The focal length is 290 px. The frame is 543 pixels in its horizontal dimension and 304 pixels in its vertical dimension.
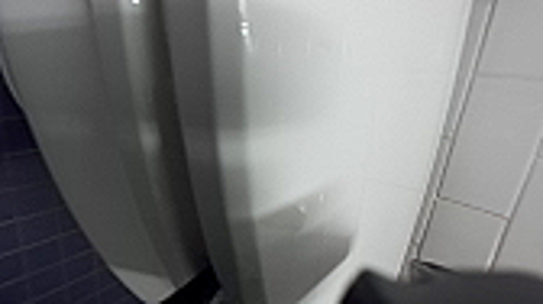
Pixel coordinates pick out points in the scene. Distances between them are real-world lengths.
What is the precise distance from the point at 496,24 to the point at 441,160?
0.17m

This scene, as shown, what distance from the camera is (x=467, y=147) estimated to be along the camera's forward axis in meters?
0.37

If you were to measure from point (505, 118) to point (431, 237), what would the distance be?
0.18 meters

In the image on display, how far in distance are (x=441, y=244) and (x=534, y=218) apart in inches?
4.30

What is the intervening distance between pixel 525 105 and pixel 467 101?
56 mm

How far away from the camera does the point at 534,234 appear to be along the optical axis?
34.3 cm

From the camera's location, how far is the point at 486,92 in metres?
0.35

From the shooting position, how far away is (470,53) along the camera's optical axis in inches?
13.85

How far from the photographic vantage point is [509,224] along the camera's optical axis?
1.170ft

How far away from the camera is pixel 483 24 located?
1.117 feet

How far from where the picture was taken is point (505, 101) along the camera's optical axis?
13.36 inches

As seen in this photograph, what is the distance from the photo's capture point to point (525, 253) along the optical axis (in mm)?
351

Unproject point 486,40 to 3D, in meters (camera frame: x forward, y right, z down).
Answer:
(0.341, 0.260, -0.142)

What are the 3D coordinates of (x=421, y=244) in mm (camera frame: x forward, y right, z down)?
(423, 226, 123)

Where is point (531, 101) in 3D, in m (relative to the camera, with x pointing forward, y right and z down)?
(0.326, 0.300, -0.066)

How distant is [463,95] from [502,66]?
0.05m

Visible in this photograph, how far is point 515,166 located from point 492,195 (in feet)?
0.14

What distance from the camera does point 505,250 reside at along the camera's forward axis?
0.36 m
